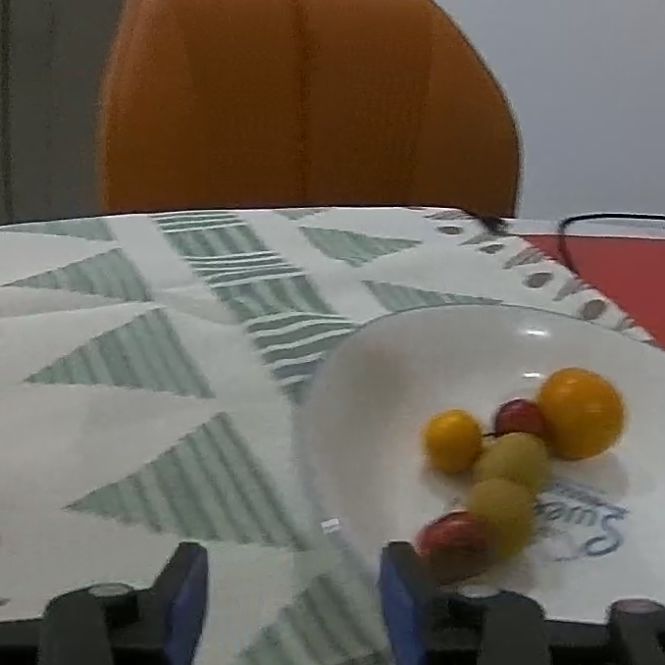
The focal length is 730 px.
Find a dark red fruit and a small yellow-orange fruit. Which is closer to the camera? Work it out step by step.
Dark red fruit: pixel (455, 537), depth: about 21.9 cm
Small yellow-orange fruit: pixel (452, 438), depth: about 26.1 cm
Comparison: 21.9 < 26.1
Closer: dark red fruit
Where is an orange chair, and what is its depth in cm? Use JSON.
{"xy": [304, 93], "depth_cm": 71.9}
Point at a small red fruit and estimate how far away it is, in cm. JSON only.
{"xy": [519, 415], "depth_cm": 27.1}
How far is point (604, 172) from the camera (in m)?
1.007
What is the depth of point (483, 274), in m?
0.427
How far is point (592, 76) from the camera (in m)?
0.987
